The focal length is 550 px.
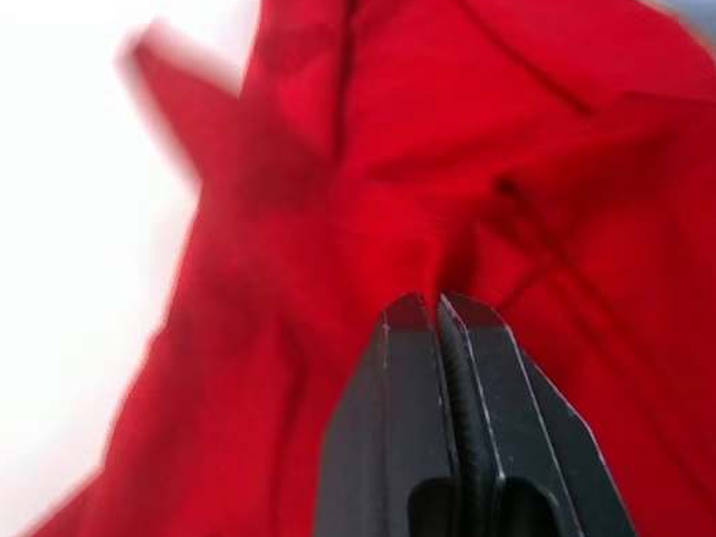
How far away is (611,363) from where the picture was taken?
11.2 centimetres

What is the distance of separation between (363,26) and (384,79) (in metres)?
0.04

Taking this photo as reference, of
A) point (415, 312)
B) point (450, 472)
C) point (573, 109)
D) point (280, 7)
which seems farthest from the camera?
point (280, 7)

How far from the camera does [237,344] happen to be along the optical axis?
131 mm

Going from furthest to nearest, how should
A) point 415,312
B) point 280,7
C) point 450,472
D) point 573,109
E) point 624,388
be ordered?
point 280,7
point 573,109
point 624,388
point 415,312
point 450,472

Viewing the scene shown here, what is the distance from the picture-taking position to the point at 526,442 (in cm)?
6.0

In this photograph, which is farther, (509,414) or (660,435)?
(660,435)

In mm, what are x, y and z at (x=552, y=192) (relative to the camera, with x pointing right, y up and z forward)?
(49, 19, 136)

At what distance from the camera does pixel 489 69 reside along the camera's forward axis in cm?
19.9

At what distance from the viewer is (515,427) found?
62mm

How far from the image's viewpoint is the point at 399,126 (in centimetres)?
18.9

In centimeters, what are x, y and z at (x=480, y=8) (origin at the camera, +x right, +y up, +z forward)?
(5.0, 10.5, 21.7)

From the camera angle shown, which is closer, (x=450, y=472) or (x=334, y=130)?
(x=450, y=472)

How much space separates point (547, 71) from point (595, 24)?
0.096 feet

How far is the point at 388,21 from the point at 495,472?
0.22 meters

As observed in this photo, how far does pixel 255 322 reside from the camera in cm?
13.2

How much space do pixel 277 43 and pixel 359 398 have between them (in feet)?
0.68

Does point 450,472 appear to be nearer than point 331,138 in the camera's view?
Yes

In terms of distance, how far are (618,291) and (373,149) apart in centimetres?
9.5

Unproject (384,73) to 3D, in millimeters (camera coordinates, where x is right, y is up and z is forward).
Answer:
(10, 78, 216)

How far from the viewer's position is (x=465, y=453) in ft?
0.21

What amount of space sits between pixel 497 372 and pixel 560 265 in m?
0.07

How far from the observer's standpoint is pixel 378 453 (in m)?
0.06
